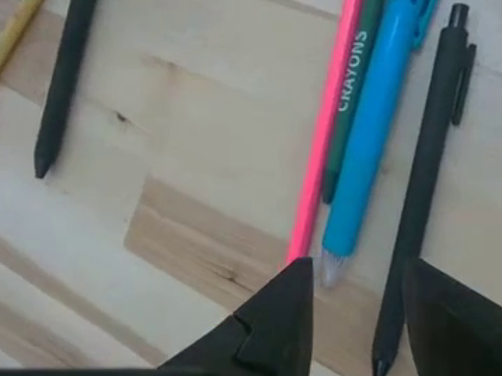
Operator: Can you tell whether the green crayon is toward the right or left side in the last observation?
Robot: right
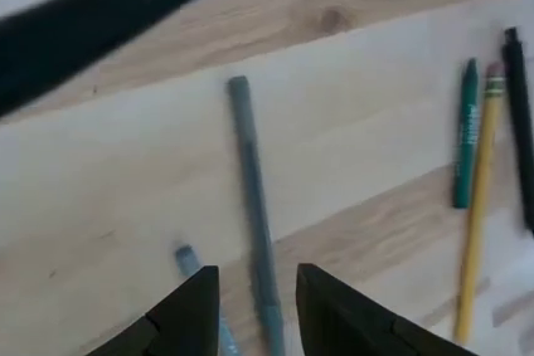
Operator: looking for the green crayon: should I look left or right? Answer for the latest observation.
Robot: right
